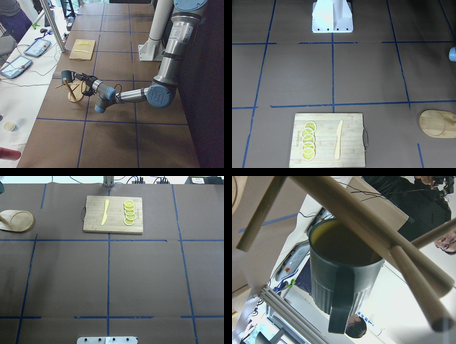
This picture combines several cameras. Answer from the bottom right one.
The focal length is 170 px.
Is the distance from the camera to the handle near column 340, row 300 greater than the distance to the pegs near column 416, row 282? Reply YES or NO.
YES
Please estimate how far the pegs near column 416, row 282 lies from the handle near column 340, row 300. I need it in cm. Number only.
6.6
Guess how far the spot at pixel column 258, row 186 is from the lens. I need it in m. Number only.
0.305
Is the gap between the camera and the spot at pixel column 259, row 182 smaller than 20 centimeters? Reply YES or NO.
NO
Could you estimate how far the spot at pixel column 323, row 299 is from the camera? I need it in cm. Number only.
17.1
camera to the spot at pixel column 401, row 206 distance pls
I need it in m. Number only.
1.332
